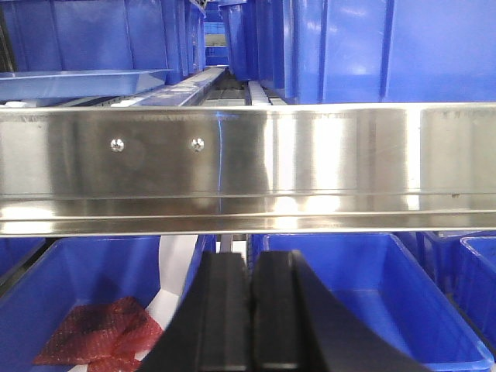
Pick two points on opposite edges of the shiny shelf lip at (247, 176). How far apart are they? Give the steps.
Actual size ≈ 9.2 cm
Endpoints: (247, 108), (248, 229)
Size in the image = √((248 − 247)² + (229 − 108)²) = 121 px
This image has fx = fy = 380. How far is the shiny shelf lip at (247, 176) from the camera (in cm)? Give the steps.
Depth = focal length × actual size / size in the image = 380 × 9.2 / 121 = 28.9 cm
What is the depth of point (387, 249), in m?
0.89
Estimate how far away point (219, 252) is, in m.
0.11
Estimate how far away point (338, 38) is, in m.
0.33
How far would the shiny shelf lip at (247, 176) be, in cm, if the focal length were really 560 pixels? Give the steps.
Depth = focal length × actual size / size in the image = 560 × 9.2 / 121 = 42.6 cm
